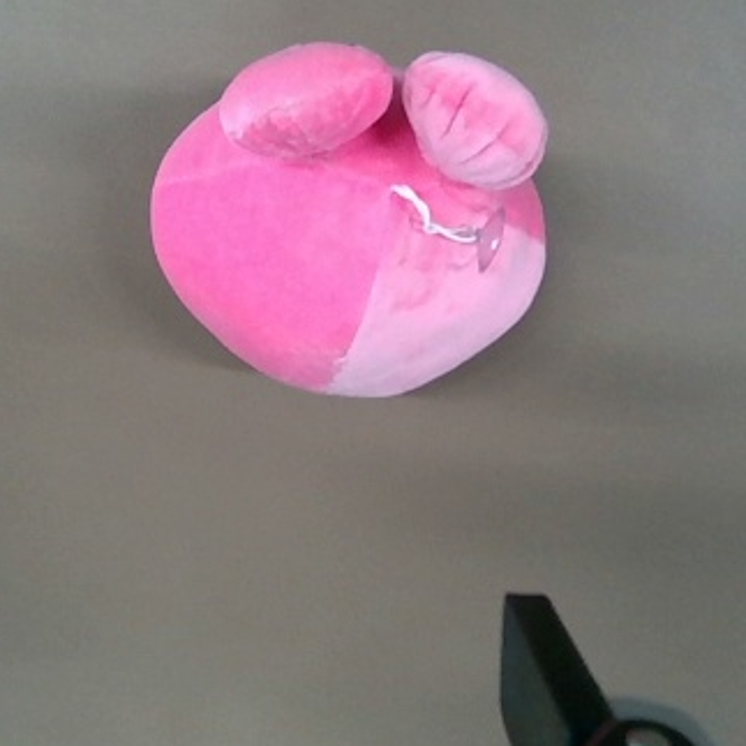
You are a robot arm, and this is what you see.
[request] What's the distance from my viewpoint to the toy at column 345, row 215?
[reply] about 34.7 centimeters
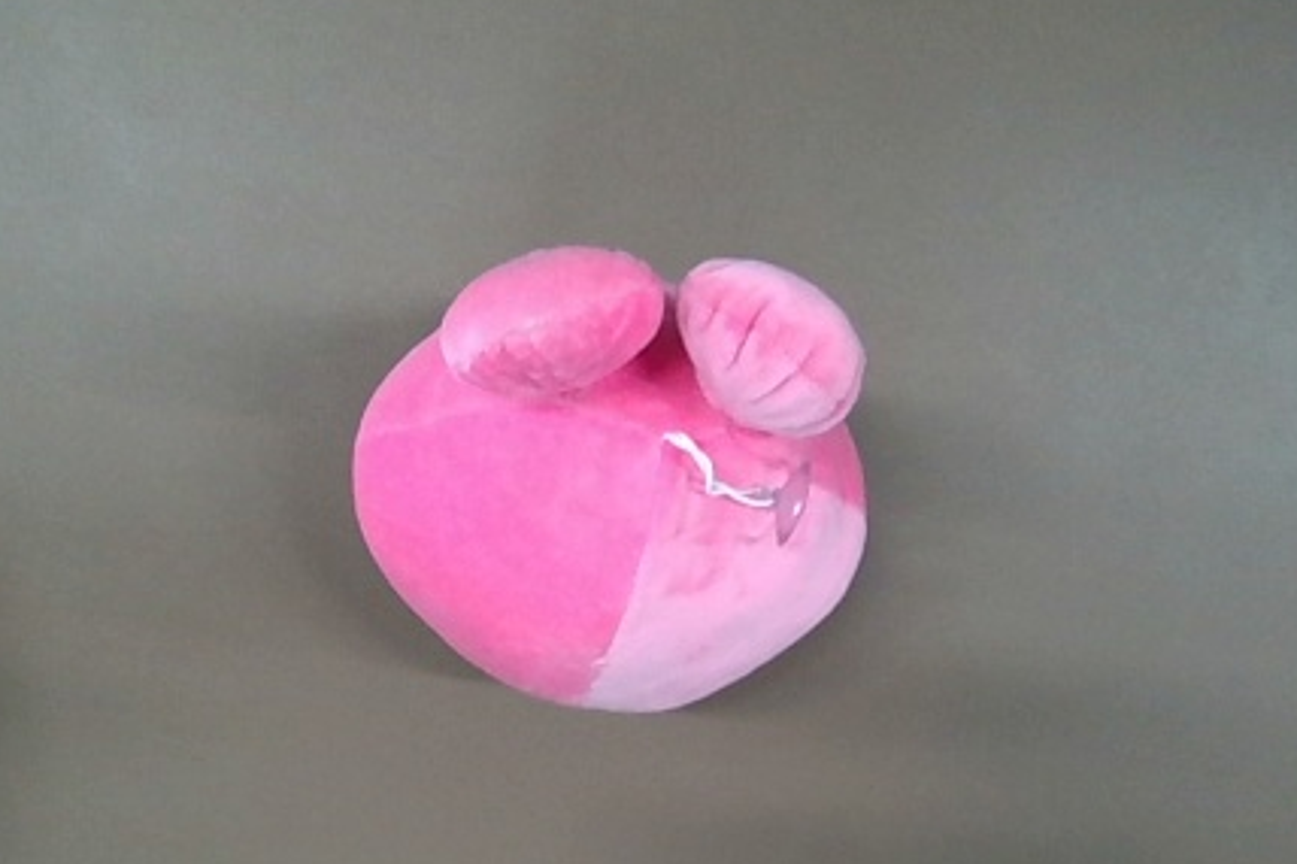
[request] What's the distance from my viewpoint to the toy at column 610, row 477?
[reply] about 35.2 centimeters
